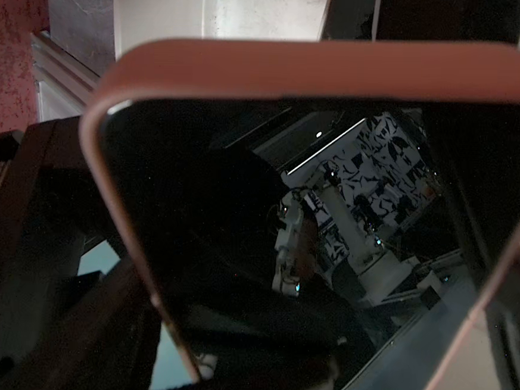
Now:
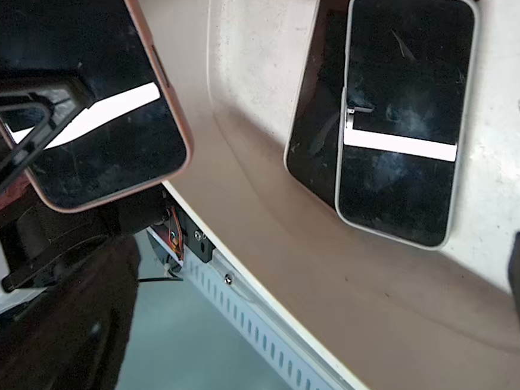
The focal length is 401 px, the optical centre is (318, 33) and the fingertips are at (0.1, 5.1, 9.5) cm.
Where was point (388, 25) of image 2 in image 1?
[422, 2]
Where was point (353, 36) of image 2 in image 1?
[381, 14]
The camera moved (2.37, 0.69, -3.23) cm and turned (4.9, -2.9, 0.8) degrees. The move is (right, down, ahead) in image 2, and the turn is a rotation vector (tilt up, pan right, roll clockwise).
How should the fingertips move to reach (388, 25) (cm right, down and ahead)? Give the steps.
Same point in image 1: (422, 2)
Lens distortion: small
Without the rotation = (422, 2) rotated by (-4.9, 2.9, -0.8) degrees = (443, 35)
Parallax in x = 443 − 388 = 55 px
Pixels from centre = 443 − 318 = 125 px
Depth = (focal length × move right − pixels from centre × move ahead) ÷ parallax = (401 × 2.37 − 125 × (-3.23)) ÷ 55 = (950.37 − (-403.75)) ÷ 55 = 1354.12 ÷ 55 = 24.6 cm
Right of the camera = (x − centre x) × depth ÷ focal length = (388 − 318) × 24.6 ÷ 401 = 4.3 cm
Down from the camera = (y − centre y) × depth ÷ focal length = (25 − 33) × 24.6 ÷ 401 = -0.5 cm
From the fingertips = (right, down, depth) − fingertips = (4.3, -0.5, 24.6) − (0.1, 5.1, 9.5) = (4.2, -5.6, 15.1) cm
Between the fingers? no
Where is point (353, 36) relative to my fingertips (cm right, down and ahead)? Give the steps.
Same point in image 1: (381, 14)
Lens distortion: small
Without the rotation = (381, 14) rotated by (-4.9, 2.9, -0.8) degrees = (402, 47)
Parallax in x = 402 − 353 = 49 px
Pixels from centre = 402 − 318 = 84 px
Depth = (focal length × move right − pixels from centre × move ahead) ÷ parallax = (401 × 2.37 − 84 × (-3.23)) ÷ 49 = (950.37 − (-271.32)) ÷ 49 = 1221.69 ÷ 49 = 24.9 cm
Right of the camera = (x − centre x) × depth ÷ focal length = (353 − 318) × 24.9 ÷ 401 = 2.2 cm
Down from the camera = (y − centre y) × depth ÷ focal length = (36 − 33) × 24.9 ÷ 401 = 0.2 cm
From the fingertips = (right, down, depth) − fingertips = (2.2, 0.2, 24.9) − (0.1, 5.1, 9.5) = (2.1, -4.9, 15.4) cm
Between the fingers? no
